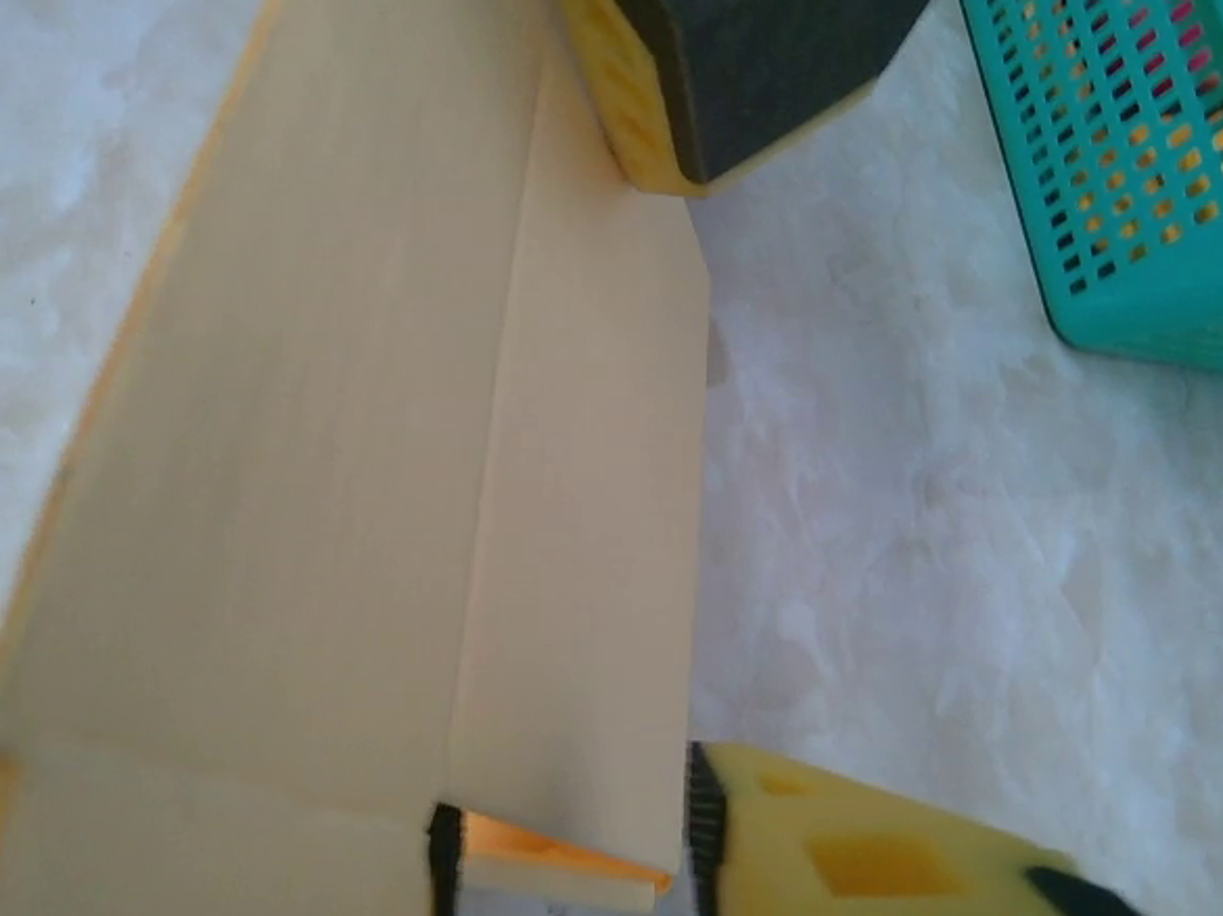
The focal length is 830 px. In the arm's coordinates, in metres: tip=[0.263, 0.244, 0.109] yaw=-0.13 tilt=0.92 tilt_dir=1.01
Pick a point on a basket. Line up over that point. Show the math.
Basket: at (1109, 61)
Spot straight below the gripper: (355, 781)
Offset right in the image ≈ 0.256 m
Offset up in the image ≈ 0.263 m
Image right, in the arm's axes = (cos(yaw), sin(yaw)) = (cos(-0.13), sin(-0.13)) = (0.992, -0.130)
Image up, in the arm's axes = (-sin(yaw), cos(yaw)) = (0.130, 0.992)
Move = offset right * image right + offset up * image up = 0.256 * (0.992, -0.130) + 0.263 * (0.130, 0.992) = (0.288, 0.228) m
Target = tip + move = (0.263, 0.244) + (0.288, 0.228) = (0.551, 0.472) m
Distance to move = sqrt(0.288^2 + 0.228^2) = 0.367 m
Lined up already (within 0.02 m)? 0.367 >= 0.02, so no
